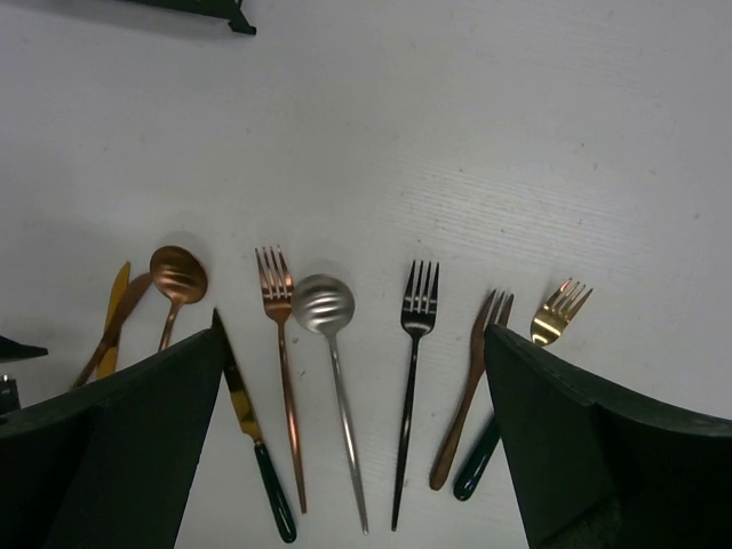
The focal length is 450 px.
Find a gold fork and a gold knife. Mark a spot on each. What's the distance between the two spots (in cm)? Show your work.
Gold fork: at (550, 320), depth ≈ 34.5 cm
Gold knife: at (240, 399), depth ≈ 36.2 cm
Offset in the image plane ≈ 25.1 cm
Depth offset = 36.2 - 34.5 = 1.7 cm
Straight-line distance = √(offset in the image plane² + depth offset²) = √(25.1² + 1.7²) = 25.2 cm
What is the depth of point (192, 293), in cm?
35.3
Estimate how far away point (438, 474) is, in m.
0.351
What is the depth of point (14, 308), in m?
0.379
